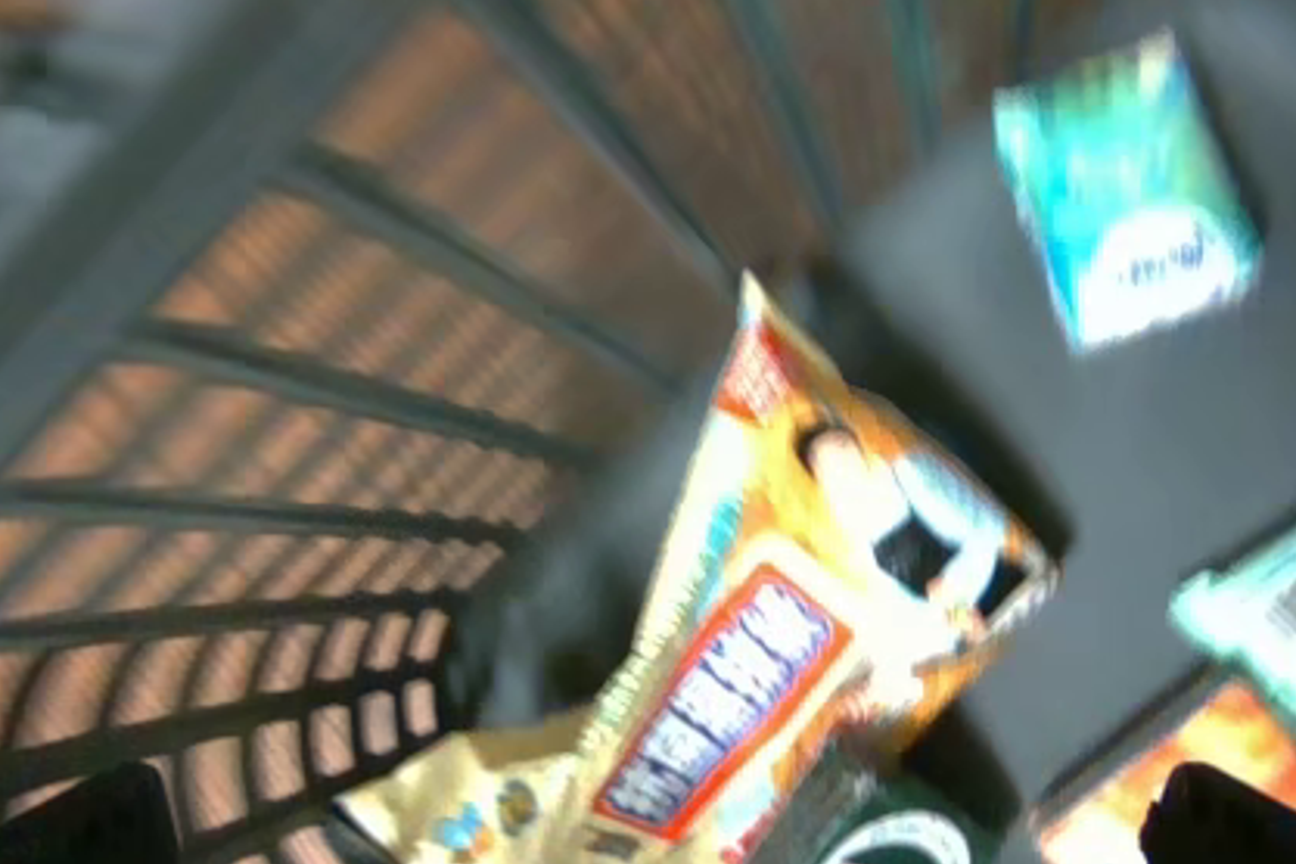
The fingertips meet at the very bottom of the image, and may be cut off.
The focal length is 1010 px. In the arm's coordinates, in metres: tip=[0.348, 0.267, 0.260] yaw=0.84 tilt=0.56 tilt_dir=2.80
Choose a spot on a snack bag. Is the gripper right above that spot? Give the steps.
Snack bag: pixel (846, 576)
Where the gripper would land: (806, 627)
Offset right in the picture ~ 0.011 m
Offset up in the picture ~ 0.014 m
Picture right, in the arm's axes = (cos(yaw), sin(yaw)) = (cos(0.84), sin(0.84)) = (0.667, 0.745)
Picture up, in the arm's axes = (-sin(yaw), cos(yaw)) = (-0.745, 0.667)
Move = offset right * picture right + offset up * picture up = 0.011 * (0.667, 0.745) + 0.014 * (-0.745, 0.667) = (-0.003, 0.018) m
Target = tip + move = (0.348, 0.267) + (-0.003, 0.018) = (0.345, 0.285) m
Length of the move = sqrt((-0.003)**2 + 0.018**2) = 0.018 m
Lined up (within 0.02 m)? 0.018 < 0.02, so yes
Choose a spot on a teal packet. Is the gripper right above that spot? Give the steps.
Teal packet: pixel (1135, 219)
Where the gripper would land: (806, 627)
Offset right in the picture ~ 0.092 m
Offset up in the picture ~ 0.116 m
Picture right, in the arm's axes = (cos(yaw), sin(yaw)) = (cos(0.84), sin(0.84)) = (0.667, 0.745)
Picture up, in the arm's axes = (-sin(yaw), cos(yaw)) = (-0.745, 0.667)
Move = offset right * picture right + offset up * picture up = 0.092 * (0.667, 0.745) + 0.116 * (-0.745, 0.667) = (-0.025, 0.146) m
Target = tip + move = (0.348, 0.267) + (-0.025, 0.146) = (0.323, 0.413) m
Length of the move = sqrt((-0.025)**2 + 0.146**2) = 0.148 m
Lined up (within 0.02 m)? 0.148 >= 0.02, so no
